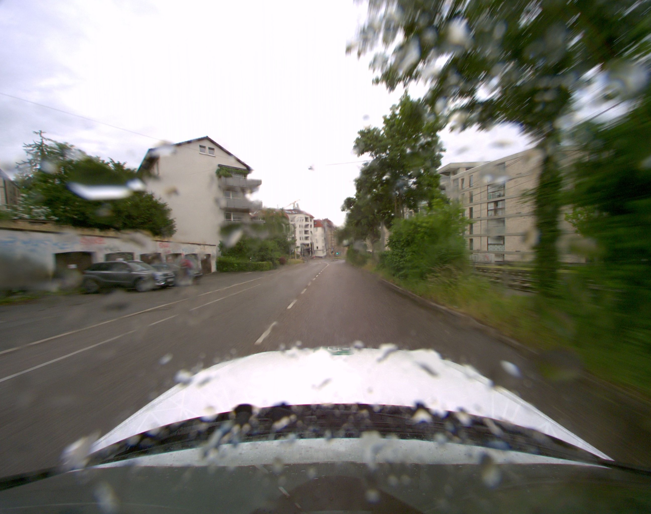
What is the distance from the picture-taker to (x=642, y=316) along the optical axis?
9.73ft

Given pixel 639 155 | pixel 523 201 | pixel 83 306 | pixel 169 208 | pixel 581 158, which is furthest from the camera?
pixel 169 208

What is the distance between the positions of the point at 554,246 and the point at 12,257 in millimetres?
18616

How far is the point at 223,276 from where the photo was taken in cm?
2320

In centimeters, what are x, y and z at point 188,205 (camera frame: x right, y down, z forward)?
(-1717, -605, 2967)

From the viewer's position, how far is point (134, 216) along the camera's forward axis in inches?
865

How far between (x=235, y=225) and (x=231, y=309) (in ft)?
88.8

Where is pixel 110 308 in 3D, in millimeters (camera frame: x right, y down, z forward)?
(-7514, 1787, 8326)

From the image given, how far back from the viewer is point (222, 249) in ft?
96.4

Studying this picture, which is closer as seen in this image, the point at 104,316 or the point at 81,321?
the point at 81,321

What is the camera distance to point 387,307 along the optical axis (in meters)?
7.09

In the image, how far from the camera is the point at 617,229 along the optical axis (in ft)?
8.63

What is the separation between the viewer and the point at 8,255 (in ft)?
33.7

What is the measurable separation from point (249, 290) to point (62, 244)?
31.7ft

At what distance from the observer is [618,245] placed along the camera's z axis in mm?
2687

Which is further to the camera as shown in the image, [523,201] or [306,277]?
[306,277]

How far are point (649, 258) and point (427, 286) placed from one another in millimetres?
5506

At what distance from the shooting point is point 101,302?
9301mm

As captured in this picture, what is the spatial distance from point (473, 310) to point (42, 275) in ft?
58.3

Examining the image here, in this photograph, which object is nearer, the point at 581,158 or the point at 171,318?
the point at 581,158

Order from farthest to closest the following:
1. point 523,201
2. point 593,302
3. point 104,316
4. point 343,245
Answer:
point 343,245 > point 104,316 > point 523,201 > point 593,302

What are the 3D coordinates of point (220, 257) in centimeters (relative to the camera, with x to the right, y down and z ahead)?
(-1278, 23, 2831)

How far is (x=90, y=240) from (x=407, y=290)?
1710cm
